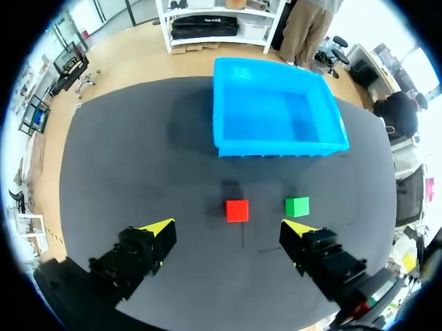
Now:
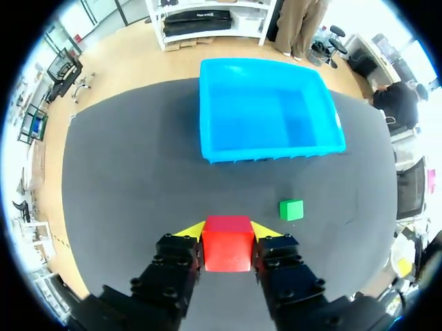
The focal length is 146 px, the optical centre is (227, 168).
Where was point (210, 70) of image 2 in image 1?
[225, 67]
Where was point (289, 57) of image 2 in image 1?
[293, 66]
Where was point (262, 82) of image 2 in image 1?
[270, 84]
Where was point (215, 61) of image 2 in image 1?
[228, 60]
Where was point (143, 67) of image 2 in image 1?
[148, 68]
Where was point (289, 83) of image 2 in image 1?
[295, 86]
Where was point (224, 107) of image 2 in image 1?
[234, 105]
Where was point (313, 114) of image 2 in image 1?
[318, 116]
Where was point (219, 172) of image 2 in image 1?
[228, 166]
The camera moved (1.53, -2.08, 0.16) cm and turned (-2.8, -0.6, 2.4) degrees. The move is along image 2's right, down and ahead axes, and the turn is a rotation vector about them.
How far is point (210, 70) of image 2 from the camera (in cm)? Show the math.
In image 1: (225, 67)
Lens distortion: too large to triangulate
Depth by eye: about 19.9 cm
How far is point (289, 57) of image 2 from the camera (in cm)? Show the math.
In image 1: (293, 66)
Lens distortion: too large to triangulate
Depth by eye: about 116.3 cm
